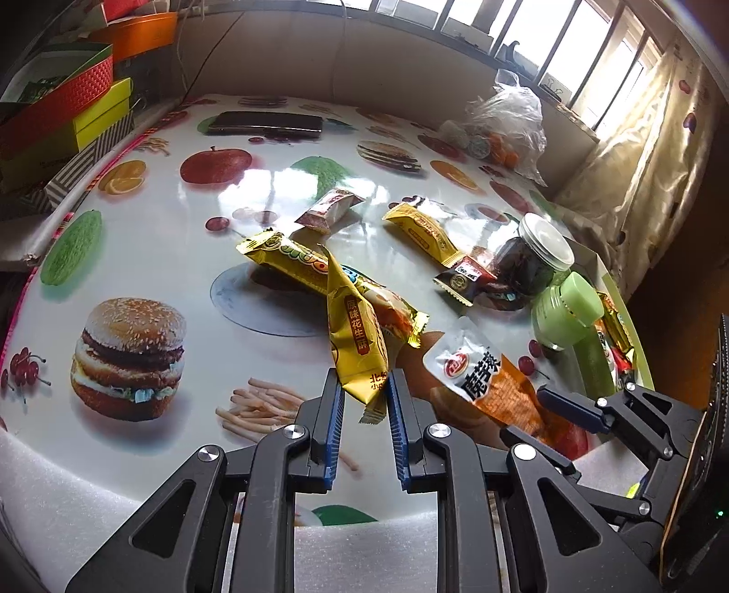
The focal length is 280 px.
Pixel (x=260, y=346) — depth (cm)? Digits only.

15.9

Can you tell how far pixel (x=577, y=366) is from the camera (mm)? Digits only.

224

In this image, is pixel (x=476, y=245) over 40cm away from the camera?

No.

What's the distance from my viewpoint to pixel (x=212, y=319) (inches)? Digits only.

6.2

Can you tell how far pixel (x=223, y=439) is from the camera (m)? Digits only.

0.124

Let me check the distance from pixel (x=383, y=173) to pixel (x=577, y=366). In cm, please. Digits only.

31.2

